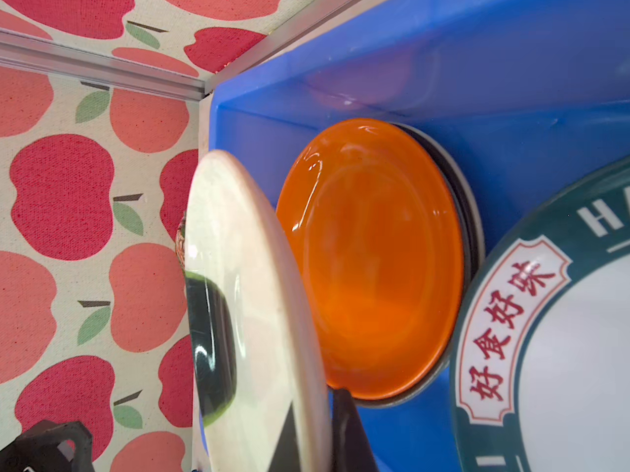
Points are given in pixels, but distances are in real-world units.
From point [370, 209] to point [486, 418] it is 4.5 inches.
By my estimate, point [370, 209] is 8.0 inches from the camera.
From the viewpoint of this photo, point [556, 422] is 5.3 inches away.
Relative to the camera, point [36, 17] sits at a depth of 16.0 inches.
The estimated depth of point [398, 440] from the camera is 8.9 inches.
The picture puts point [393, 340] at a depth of 7.3 inches.
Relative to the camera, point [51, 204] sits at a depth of 20.6 inches.
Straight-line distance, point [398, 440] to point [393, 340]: 3.3 inches.
